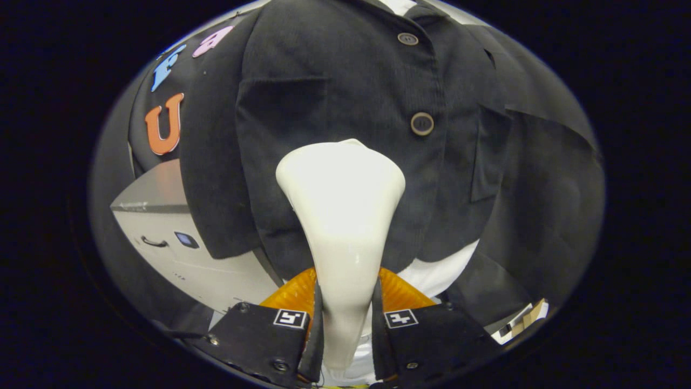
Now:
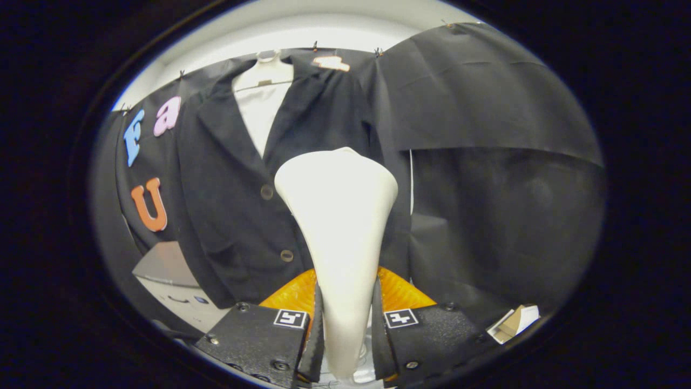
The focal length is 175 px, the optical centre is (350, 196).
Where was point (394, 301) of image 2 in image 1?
on the gripper
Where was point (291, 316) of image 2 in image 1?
on the gripper
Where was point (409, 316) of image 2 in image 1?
on the gripper
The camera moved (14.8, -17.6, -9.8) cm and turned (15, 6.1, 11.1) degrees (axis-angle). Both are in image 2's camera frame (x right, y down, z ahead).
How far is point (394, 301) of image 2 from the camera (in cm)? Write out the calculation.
In image 1: it moves with the camera, so can't triangulate
Estimated depth ≈ 8.3 cm
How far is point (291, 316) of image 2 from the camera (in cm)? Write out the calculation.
In image 1: it moves with the camera, so can't triangulate
Estimated depth ≈ 6.0 cm
